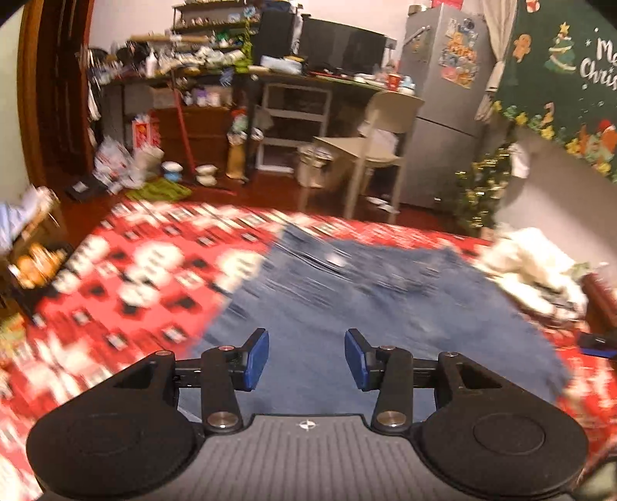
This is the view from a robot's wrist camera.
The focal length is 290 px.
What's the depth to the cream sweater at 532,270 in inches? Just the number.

16

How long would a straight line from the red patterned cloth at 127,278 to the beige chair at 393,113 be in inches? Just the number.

49

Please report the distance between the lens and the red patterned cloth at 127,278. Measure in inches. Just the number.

12

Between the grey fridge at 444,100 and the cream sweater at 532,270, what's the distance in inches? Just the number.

59

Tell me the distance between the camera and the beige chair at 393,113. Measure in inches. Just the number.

44

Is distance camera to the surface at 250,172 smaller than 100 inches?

Yep

